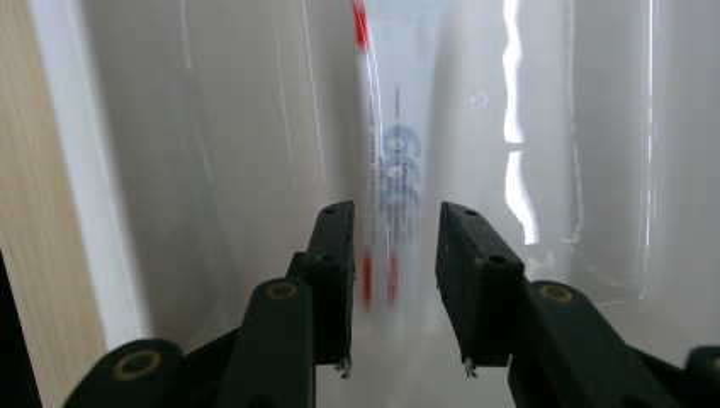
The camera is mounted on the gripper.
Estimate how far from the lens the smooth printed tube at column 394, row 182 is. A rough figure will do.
175 mm
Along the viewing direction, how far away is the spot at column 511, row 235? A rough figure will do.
179 mm
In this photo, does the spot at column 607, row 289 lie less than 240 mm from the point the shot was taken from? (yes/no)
Yes
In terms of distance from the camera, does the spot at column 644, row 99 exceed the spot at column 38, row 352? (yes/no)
No
